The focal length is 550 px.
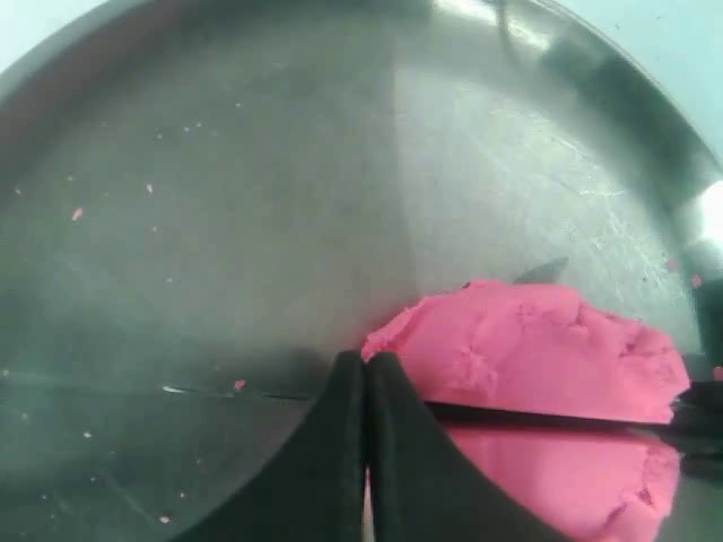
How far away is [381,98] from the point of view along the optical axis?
5.98 inches

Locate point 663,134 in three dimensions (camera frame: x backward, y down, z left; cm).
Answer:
(-18.2, -3.6, -9.8)

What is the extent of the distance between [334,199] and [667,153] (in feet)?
0.38

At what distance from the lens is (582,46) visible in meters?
0.17

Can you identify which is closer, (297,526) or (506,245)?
(297,526)

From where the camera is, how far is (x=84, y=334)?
0.11m

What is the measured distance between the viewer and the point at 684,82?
0.683 ft

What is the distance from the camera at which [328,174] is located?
0.14 m

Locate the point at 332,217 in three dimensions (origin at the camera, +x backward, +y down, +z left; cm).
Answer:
(-14.1, -0.7, 0.7)

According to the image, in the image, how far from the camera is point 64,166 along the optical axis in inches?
4.49

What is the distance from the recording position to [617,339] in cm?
14.2

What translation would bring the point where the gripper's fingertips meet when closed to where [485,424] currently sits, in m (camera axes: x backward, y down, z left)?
(-0.014, 0.011, -0.028)

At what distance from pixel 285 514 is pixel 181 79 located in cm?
9.7

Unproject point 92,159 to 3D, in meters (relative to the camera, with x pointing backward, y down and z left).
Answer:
(-0.117, -0.018, 0.056)

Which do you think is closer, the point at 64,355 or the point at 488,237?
the point at 64,355

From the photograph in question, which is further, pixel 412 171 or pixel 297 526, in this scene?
pixel 412 171

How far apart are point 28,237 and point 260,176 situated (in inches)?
1.96

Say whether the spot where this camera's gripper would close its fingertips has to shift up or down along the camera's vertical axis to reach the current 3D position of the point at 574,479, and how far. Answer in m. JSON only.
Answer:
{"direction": "down", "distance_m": 0.021}

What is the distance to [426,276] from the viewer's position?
0.490ft

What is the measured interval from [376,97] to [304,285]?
5.5cm

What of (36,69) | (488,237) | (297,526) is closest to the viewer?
(297,526)

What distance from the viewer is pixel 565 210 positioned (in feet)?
0.56

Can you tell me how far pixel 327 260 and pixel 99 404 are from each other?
2.29 inches

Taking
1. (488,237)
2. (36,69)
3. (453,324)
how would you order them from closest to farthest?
(36,69) < (453,324) < (488,237)

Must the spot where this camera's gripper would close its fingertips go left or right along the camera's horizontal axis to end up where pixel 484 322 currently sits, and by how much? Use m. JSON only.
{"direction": "right", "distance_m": 0.029}

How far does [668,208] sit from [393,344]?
4.35 inches

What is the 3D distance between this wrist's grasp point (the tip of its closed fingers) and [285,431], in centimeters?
2.3
